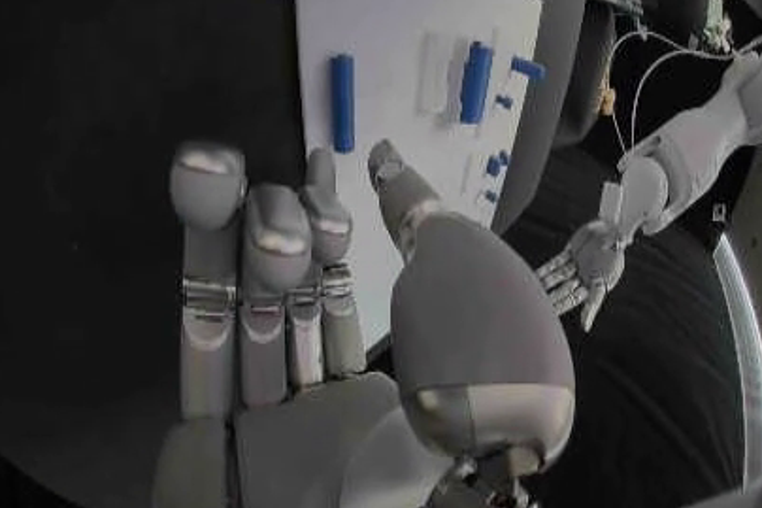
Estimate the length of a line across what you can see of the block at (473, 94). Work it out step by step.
True size ≈ 5.8 cm
Opposite edges: (469, 122), (482, 44)
Apparent size = sqrt((482 - 469)^2 + (122 - 44)^2) = 79 px
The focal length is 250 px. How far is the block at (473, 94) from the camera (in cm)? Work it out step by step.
Distance from the camera = focal length * true size / apparent size = 250 * 5.8 / 79 = 18.4 cm
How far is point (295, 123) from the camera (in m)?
0.151
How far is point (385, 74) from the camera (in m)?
0.170
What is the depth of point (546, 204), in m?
1.449
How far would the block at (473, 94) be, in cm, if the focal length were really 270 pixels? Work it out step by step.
Distance from the camera = focal length * true size / apparent size = 270 * 5.8 / 79 = 19.8 cm
